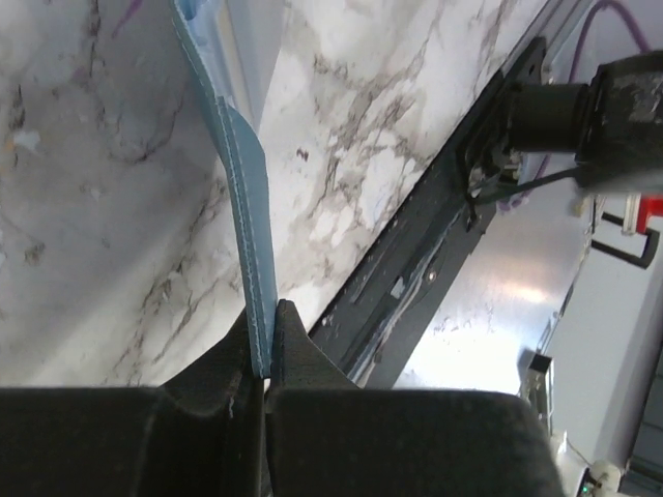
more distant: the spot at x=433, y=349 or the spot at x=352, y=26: spot at x=433, y=349
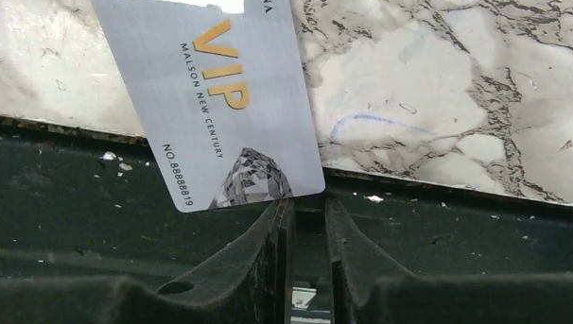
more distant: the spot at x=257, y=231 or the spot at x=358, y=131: spot at x=358, y=131
